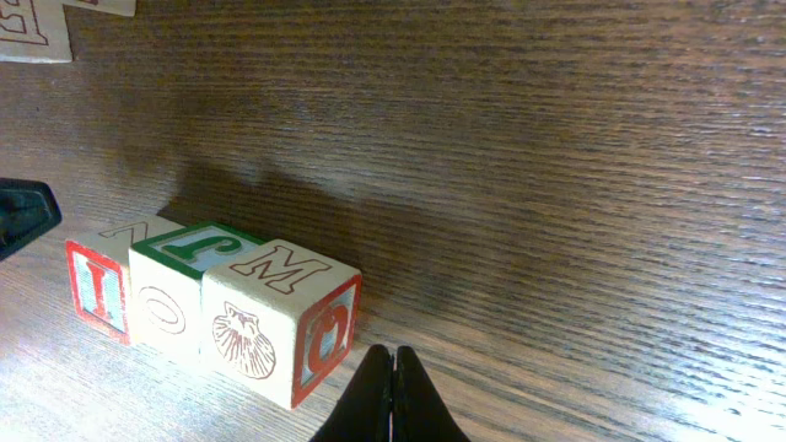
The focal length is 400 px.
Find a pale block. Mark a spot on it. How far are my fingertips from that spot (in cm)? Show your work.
Where the fingertips would meet: pixel (388, 365), depth ≈ 9.5 cm
Pale block: pixel (283, 294), depth ≈ 9.7 cm
Forward = object depth - fingertip depth = 9.7 - 9.5 = 0.2 cm
Right of the fingertips ≈ -2.6 cm
Down from the fingertips ≈ -1.7 cm
Total distance = √(forward² + right² + down²) = √(0.2² + (-2.6)² + (-1.7)²) = 3.1 cm
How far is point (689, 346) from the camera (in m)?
0.084
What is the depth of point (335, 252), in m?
0.118
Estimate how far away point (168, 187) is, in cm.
14.4
